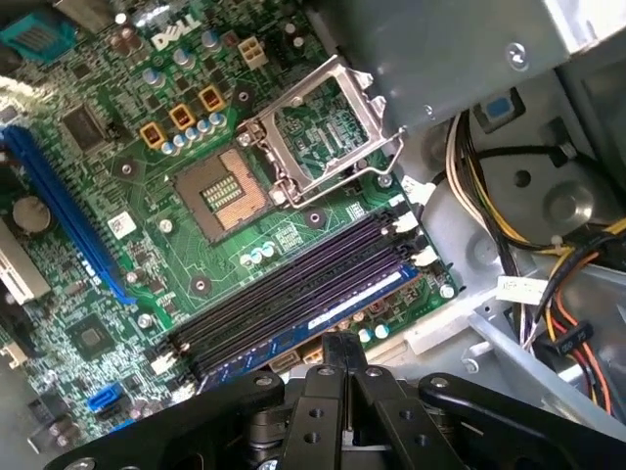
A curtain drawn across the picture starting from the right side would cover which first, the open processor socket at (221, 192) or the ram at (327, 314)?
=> the ram
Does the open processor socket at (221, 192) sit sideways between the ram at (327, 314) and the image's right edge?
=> no
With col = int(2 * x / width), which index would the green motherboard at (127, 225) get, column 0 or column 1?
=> column 0
